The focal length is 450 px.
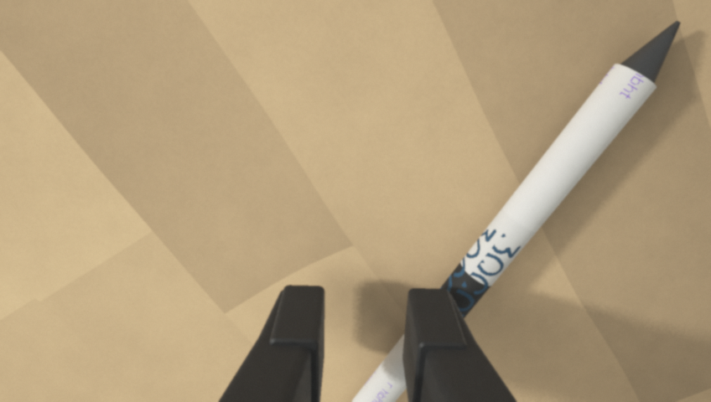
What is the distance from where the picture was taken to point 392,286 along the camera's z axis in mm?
120

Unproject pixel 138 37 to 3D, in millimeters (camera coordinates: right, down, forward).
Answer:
(-47, -35, 97)

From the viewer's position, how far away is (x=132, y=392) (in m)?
0.136

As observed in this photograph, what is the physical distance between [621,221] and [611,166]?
1.5cm

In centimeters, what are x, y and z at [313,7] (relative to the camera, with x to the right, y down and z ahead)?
(-0.9, -4.0, 9.4)

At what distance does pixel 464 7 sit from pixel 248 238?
74mm

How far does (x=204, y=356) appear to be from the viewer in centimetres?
13.1

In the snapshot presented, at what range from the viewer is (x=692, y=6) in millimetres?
93

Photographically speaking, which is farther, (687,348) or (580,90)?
(687,348)

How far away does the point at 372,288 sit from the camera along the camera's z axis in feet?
0.396

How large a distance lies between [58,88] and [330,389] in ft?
0.348

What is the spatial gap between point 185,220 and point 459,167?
0.226ft

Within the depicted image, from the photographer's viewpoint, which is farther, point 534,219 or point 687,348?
point 687,348

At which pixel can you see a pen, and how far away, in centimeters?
[540, 193], 10.0 centimeters

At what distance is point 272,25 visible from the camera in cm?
9.6

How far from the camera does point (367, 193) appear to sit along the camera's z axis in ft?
0.361

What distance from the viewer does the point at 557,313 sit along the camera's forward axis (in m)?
0.123
